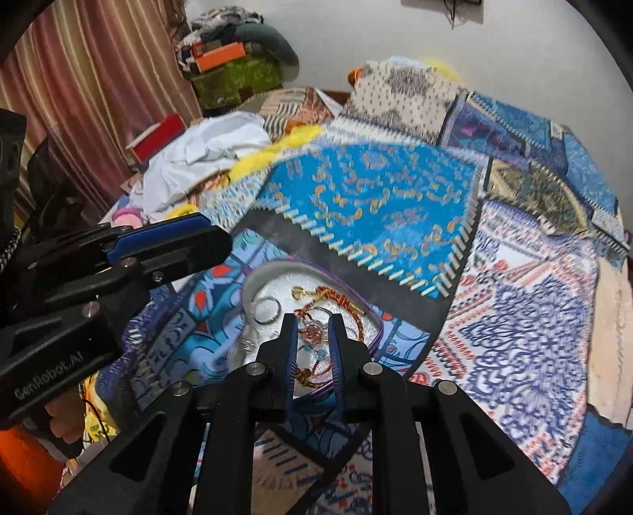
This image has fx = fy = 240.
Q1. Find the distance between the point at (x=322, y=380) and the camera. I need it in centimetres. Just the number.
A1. 14

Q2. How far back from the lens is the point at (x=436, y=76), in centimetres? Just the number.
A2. 40

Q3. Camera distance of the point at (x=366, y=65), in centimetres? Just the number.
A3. 43

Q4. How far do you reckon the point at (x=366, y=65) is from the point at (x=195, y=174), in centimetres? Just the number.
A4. 51

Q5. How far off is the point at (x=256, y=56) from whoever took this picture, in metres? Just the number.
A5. 1.06

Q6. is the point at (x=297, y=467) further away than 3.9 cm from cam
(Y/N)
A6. Y

